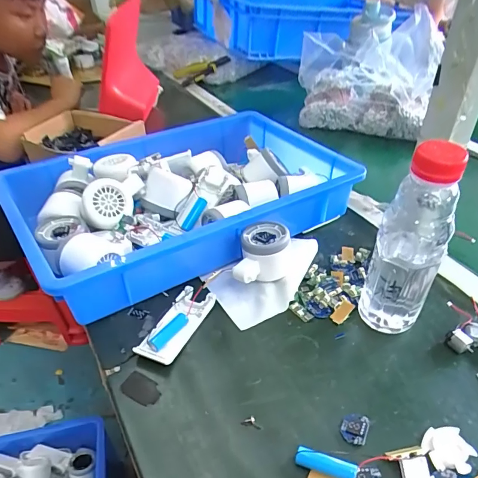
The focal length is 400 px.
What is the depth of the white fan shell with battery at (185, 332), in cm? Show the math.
Edges: (208, 292), (150, 359)
Physical size ≈ 9.6 cm
Size in pixels = √((208 − 150)² + (359 − 292)²) = 89 px
Distance = focal length × physical size ÷ size in pixels = 400 × 9.6 ÷ 89 = 43.1 cm
